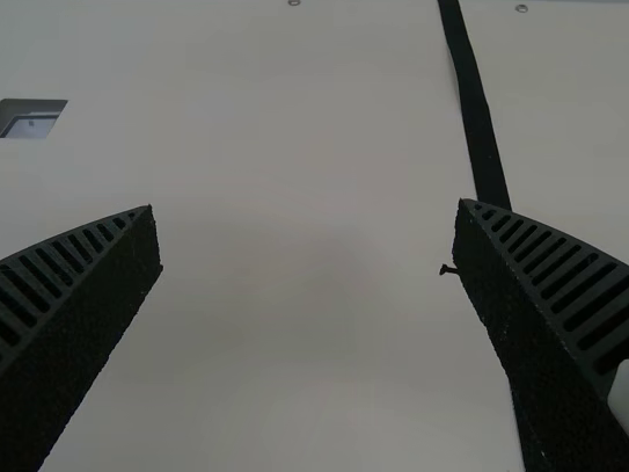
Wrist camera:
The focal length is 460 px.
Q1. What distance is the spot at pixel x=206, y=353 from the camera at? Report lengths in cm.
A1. It's 27.7 cm away.

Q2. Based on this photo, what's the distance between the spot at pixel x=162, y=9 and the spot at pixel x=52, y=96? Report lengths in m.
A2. Just about 0.167 m.

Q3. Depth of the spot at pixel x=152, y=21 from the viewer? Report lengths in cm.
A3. About 49.2 cm.

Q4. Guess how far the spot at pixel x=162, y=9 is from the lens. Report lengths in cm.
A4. It's 50.6 cm away.

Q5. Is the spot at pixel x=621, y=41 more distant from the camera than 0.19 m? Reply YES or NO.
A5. YES

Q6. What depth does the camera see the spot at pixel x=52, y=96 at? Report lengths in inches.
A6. It's about 16.6 in away.

